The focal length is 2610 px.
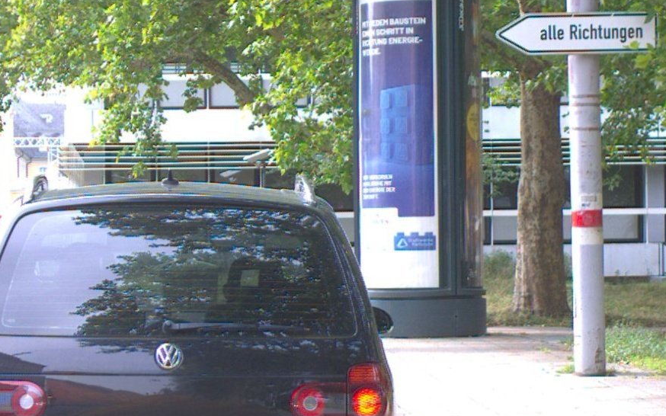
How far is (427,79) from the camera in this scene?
98.9 ft

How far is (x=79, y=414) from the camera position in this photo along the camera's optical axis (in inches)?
351

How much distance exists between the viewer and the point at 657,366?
78.9 feet

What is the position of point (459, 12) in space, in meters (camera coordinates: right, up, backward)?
(1.45, 2.23, -30.16)

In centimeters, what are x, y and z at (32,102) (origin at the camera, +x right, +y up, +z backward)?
(-676, 236, -5863)

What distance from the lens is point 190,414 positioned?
29.4 feet

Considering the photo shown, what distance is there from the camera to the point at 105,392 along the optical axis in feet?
29.2

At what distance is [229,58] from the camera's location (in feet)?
188

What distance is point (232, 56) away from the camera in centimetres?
5730

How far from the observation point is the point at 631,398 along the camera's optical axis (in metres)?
20.5

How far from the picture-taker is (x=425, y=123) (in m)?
30.1
